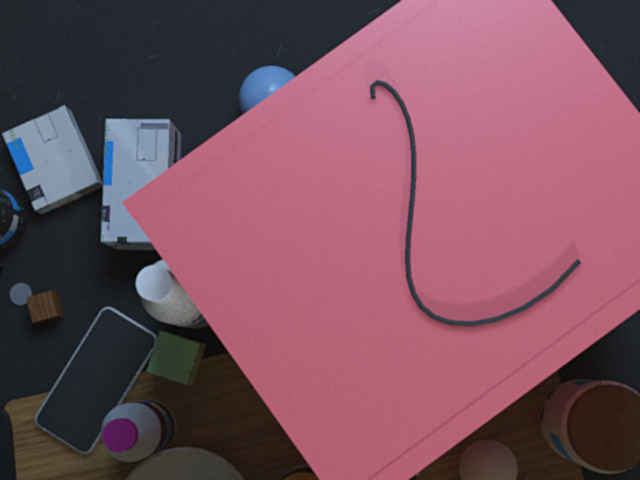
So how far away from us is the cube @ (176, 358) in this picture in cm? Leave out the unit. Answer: 113.8
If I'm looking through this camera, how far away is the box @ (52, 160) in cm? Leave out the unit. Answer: 118.1
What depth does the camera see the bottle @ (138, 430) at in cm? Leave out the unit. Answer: 104.2
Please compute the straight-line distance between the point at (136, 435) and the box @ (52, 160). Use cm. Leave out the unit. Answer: 32.0
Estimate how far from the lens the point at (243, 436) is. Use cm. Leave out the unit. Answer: 116.9
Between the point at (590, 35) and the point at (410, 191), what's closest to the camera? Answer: point at (410, 191)
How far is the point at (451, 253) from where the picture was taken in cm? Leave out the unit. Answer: 75.6
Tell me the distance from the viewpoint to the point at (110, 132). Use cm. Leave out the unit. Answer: 113.3
